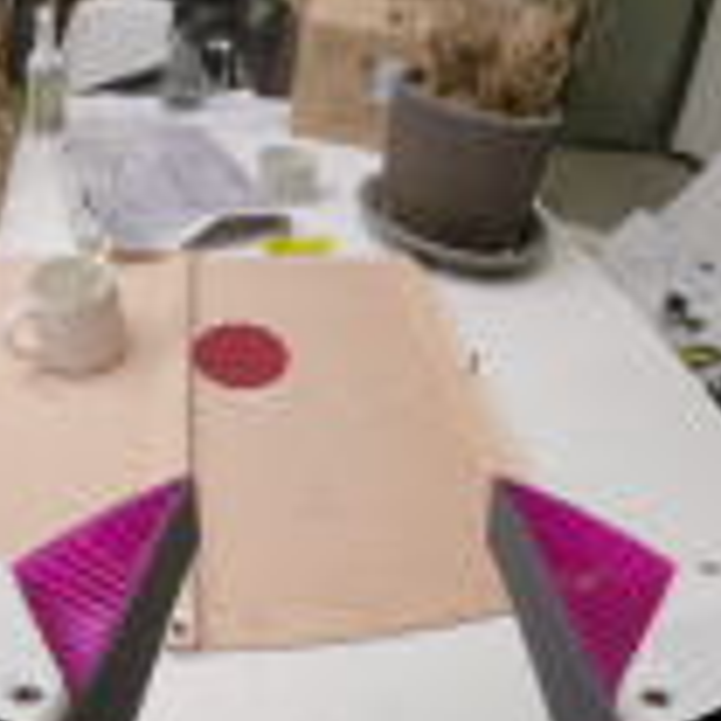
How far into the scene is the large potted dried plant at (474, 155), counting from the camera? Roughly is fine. 26 inches
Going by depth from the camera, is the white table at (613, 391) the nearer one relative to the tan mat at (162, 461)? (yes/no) no
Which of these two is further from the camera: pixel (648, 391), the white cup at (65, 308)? pixel (648, 391)
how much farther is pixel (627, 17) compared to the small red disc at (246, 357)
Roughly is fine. 101 inches
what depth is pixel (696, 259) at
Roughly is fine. 56 inches
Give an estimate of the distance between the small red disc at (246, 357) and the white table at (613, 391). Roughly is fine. 15 inches
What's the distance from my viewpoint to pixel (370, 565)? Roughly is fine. 17 inches
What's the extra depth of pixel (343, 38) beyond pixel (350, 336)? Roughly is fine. 11 inches
